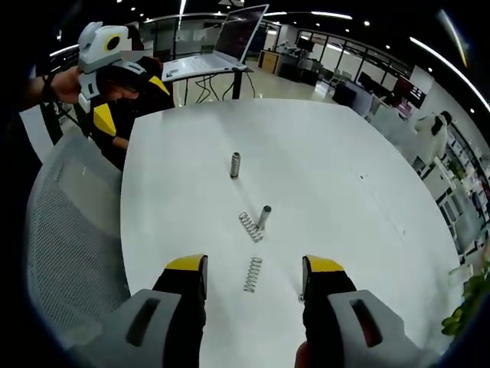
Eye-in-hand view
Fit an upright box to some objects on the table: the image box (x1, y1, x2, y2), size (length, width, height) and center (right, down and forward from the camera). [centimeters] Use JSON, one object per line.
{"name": "metal pin", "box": [230, 152, 240, 179], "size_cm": [1.4, 1.2, 5.6], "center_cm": [-1.8, -2.9, 29.7]}

